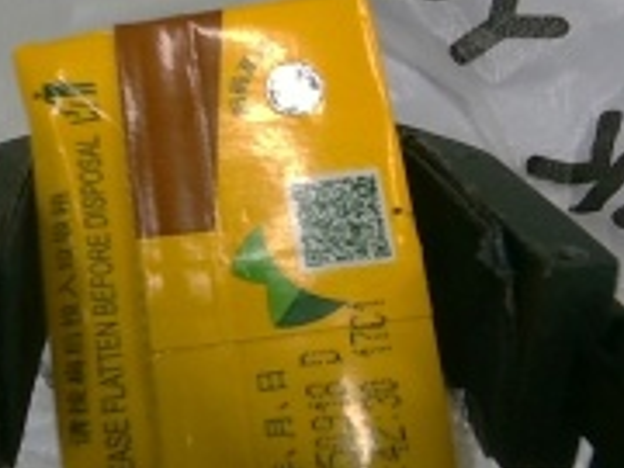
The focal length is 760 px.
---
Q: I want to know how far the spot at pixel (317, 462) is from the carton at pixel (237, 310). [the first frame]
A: 17 millimeters
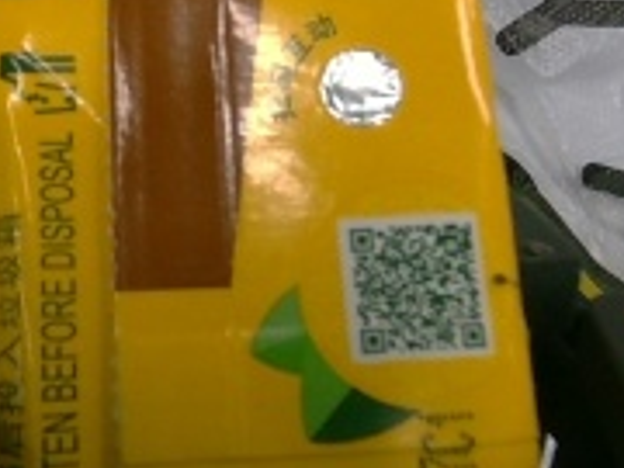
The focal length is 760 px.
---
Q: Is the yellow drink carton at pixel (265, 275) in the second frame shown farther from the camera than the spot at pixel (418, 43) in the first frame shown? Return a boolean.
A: False
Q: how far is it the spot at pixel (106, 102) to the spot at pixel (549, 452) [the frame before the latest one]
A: 56 millimeters
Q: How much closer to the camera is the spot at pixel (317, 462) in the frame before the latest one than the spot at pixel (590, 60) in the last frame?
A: 88 millimeters
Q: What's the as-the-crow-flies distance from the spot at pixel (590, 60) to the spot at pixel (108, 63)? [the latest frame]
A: 125 millimeters
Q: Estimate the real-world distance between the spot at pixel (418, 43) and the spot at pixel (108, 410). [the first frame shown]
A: 139 millimeters
